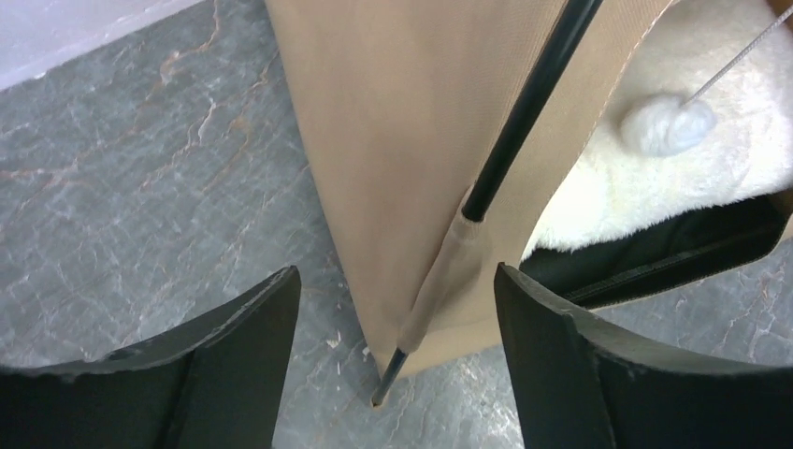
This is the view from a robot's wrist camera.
Does the pom-pom have a width above 10 centimetres? (Y/N) N
Across the image, toward the pom-pom, which way does the tent need to go? Left or right? right
